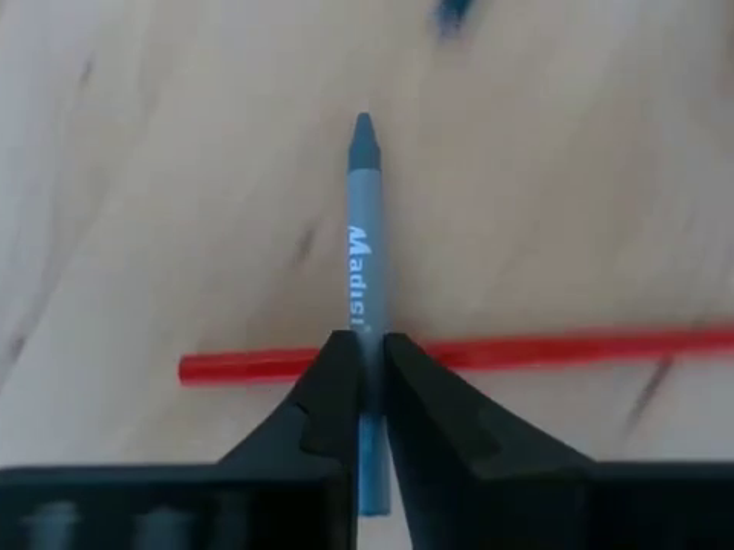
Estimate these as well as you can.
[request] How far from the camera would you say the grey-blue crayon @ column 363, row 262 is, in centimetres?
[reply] about 10.1cm
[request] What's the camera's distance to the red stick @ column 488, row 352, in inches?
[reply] about 4.4in
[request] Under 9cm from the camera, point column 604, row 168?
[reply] nope
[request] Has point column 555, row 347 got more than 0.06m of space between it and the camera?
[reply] yep
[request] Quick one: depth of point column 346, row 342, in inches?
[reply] about 3.9in
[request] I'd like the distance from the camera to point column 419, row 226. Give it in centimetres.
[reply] about 11.5cm
